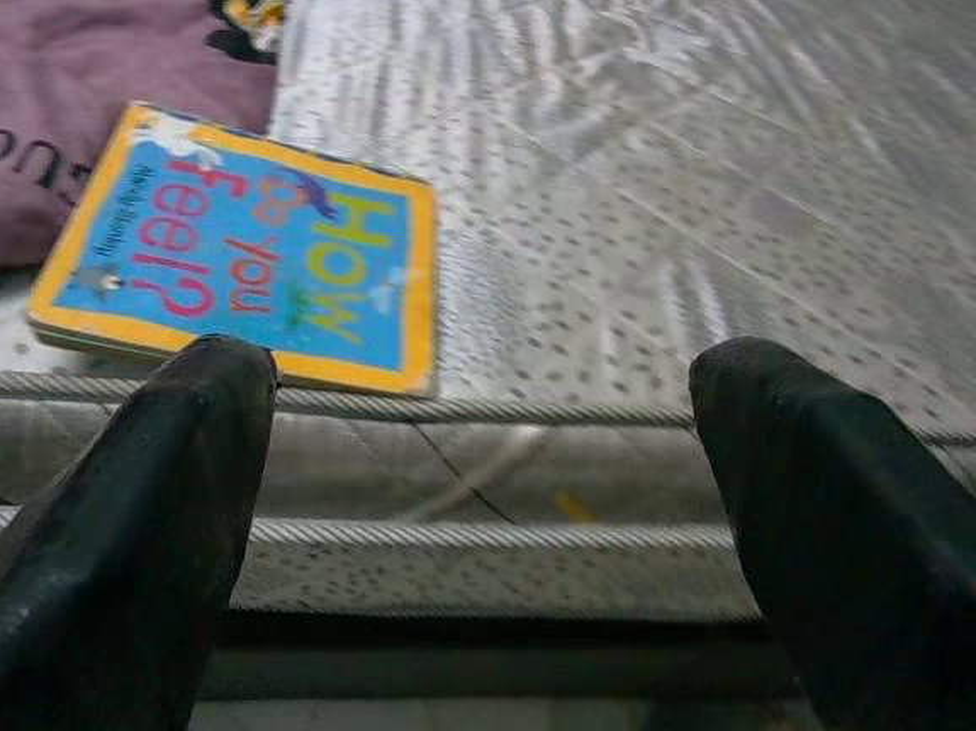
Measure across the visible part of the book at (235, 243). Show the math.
Physical span: about 19.2 cm
Opposite edges: (71, 219), (433, 273)
Span in pixels = sqrt((433 - 71)^2 + (273 - 219)^2) = 366 px
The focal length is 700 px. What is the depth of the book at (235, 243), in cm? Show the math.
Distance = focal length * physical span / span in pixels = 700 * 19.2 / 366 = 36.7 cm
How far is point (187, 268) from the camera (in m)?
0.353
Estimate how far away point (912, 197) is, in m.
0.539
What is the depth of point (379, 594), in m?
0.433
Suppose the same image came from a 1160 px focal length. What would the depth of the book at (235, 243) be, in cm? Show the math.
Distance = focal length * physical span / span in pixels = 1160 * 19.2 / 366 = 60.9 cm
